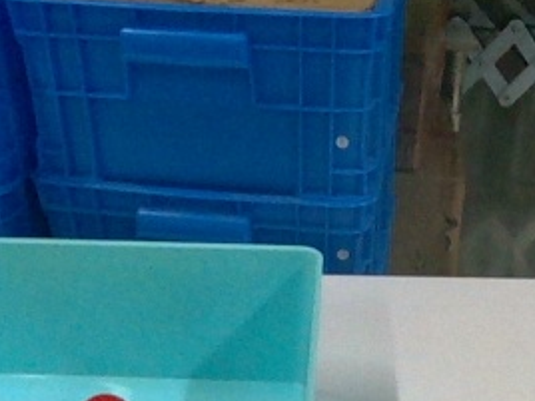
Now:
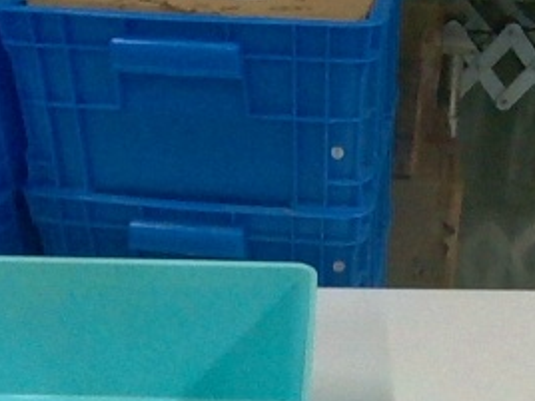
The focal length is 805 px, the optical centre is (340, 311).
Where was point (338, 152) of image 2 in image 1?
[343, 142]
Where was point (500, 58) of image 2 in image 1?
[503, 55]
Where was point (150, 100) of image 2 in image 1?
[159, 90]
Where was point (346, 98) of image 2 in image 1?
[351, 88]
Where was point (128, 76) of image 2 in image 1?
[138, 66]
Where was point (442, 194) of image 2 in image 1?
[445, 187]
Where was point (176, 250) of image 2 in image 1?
[183, 237]
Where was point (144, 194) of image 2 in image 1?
[152, 182]
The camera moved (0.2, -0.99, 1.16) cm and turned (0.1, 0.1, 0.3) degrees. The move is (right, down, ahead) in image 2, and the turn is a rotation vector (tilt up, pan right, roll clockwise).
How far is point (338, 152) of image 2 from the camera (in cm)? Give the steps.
Same point in image 1: (343, 142)
Lens distortion: small
Without the rotation = (343, 142) rotated by (-0.1, -0.1, -0.3) degrees = (341, 143)
Parallax in y = 143 - 152 = -9 px, too small to triangulate
Estimated depth ≈ 66.1 cm
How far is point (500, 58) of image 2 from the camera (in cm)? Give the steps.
Same point in image 1: (503, 55)
Lens distortion: small
Without the rotation = (503, 55) rotated by (-0.1, -0.1, -0.3) degrees = (500, 56)
Parallax in y = 56 - 58 = -2 px, too small to triangulate
Estimated depth ≈ 151.6 cm
